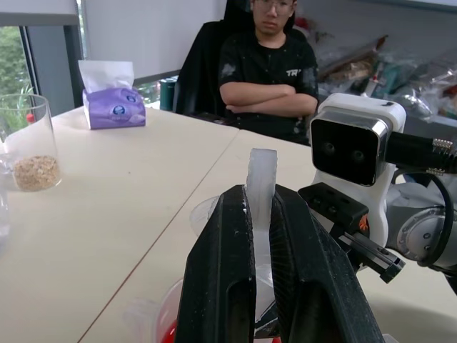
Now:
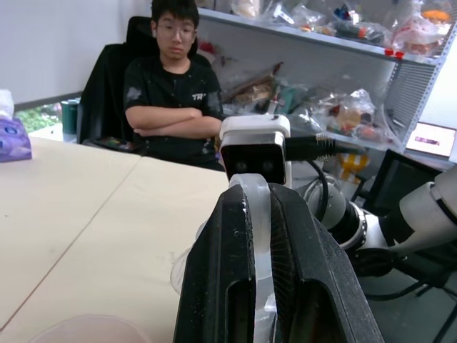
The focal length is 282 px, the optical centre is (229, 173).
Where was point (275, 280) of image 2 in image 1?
on the gripper
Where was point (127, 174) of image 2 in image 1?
[228, 145]
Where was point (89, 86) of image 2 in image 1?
[187, 64]
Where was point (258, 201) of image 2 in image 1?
moved
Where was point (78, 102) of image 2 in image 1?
[175, 80]
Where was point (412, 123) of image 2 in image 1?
out of view
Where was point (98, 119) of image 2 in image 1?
[193, 96]
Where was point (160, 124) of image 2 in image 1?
[252, 101]
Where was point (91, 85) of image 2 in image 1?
[189, 62]
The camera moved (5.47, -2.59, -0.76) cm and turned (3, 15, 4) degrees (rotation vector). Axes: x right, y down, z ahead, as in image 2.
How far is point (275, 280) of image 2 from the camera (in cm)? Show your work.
Match in image 1: it moves with the camera, so can't triangulate
Estimated depth: about 7.4 cm
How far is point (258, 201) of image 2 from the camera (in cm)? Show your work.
Match in image 1: it moved, so can't triangulate
Estimated depth: about 9.5 cm
